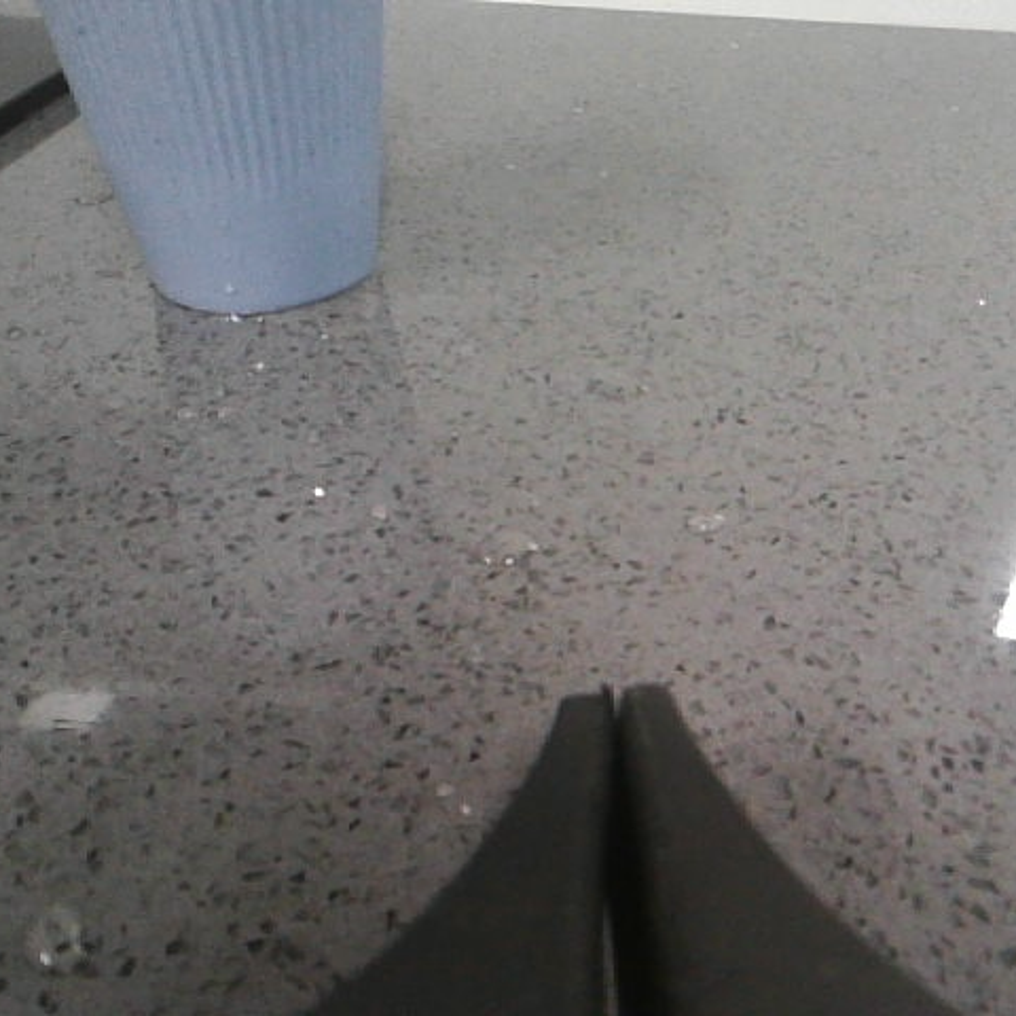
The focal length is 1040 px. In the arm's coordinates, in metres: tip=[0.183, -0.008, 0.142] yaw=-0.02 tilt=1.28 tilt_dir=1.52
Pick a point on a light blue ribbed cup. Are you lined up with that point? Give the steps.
Light blue ribbed cup: at (231, 111)
Going straight down, the gripper lands at: (616, 959)
Gap right in the image ≈ -0.084 m
Gap up in the image ≈ 0.151 m
Image right, in the arm's axes = (cos(yaw), sin(yaw)) = (cos(-0.02), sin(-0.02)) = (1.000, -0.020)
Image up, in the arm's axes = (-sin(yaw), cos(yaw)) = (0.020, 1.000)
Move = gap right * image right + gap up * image up = -0.084 * (1.000, -0.020) + 0.151 * (0.020, 1.000) = (-0.081, 0.153) m
New position = tip + move = (0.183, -0.008) + (-0.081, 0.153) = (0.102, 0.145) m
Length of the move = sqrt((-0.081)^2 + 0.153^2) = 0.173 m
Lined up (within 0.02 m)? 0.173 >= 0.02, so no
